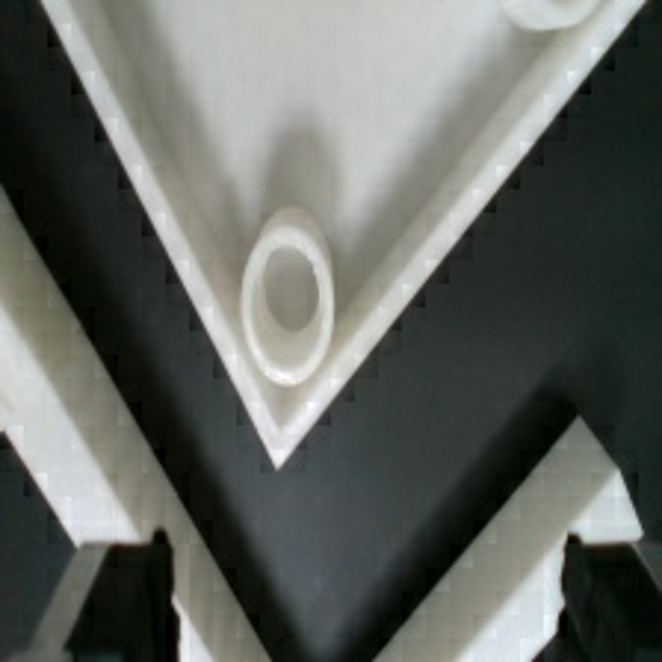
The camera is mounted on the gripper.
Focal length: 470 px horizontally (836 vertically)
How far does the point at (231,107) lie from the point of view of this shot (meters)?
Roughly 0.18 meters.
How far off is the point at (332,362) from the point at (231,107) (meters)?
Just about 0.07 meters.
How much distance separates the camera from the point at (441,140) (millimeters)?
Approximately 185 millimeters.
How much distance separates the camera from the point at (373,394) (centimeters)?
Maybe 20 centimeters.
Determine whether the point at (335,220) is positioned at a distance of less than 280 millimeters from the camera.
Yes.
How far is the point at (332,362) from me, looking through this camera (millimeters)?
Roughly 170 millimeters from the viewpoint.
